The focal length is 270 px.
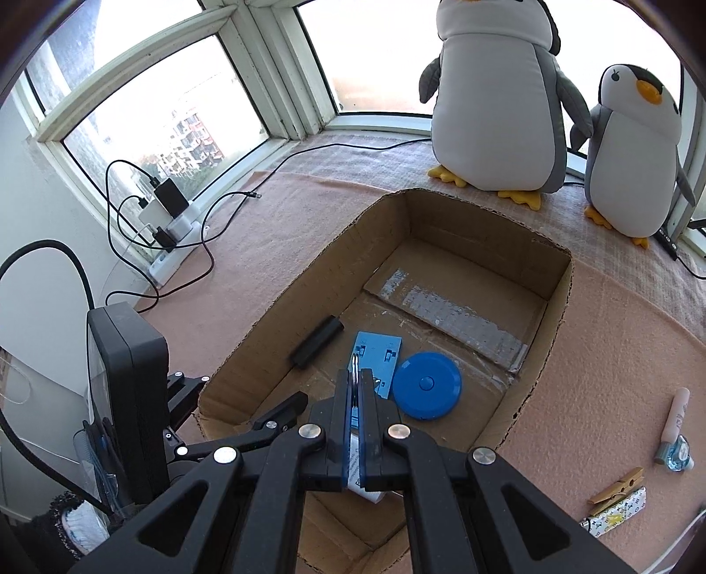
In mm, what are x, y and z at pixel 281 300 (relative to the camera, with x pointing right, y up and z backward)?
(-54, 5, -197)

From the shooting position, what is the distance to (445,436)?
169 millimetres

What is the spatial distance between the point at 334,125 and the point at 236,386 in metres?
0.529

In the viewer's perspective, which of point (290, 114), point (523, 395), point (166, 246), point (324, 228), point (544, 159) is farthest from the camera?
point (290, 114)

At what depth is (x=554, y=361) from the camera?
0.172 m

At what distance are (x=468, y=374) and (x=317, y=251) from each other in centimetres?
20.5

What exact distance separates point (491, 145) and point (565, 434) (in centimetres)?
28.5

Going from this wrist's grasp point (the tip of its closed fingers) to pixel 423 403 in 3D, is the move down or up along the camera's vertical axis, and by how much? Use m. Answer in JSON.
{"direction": "down", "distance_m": 0.029}

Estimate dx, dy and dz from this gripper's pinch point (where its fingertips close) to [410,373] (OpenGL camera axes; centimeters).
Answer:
(3.9, -1.1, -5.9)

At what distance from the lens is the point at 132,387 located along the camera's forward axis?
0.073 meters

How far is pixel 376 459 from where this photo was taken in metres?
0.069

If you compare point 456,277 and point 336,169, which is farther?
point 336,169

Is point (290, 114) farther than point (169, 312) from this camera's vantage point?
Yes

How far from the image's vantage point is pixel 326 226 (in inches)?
12.64

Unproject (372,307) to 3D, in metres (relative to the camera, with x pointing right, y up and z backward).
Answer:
(0.016, 0.000, -0.241)

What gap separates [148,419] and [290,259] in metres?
0.251

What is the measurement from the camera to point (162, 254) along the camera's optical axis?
0.376m

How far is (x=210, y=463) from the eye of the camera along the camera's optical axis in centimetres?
5.8

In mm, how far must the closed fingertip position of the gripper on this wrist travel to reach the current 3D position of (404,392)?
67

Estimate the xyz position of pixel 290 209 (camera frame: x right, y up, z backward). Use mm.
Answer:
(-92, 139, -366)

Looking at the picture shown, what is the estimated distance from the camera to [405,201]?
0.235 meters

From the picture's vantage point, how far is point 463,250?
233 mm

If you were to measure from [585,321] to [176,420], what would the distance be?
0.339 m

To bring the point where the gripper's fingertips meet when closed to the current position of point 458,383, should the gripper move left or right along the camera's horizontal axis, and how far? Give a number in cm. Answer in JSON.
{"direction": "right", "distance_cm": 7.1}

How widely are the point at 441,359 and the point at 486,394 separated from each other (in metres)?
0.044

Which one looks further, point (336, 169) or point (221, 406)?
point (336, 169)

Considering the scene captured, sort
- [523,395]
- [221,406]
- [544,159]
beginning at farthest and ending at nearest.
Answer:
[544,159]
[221,406]
[523,395]
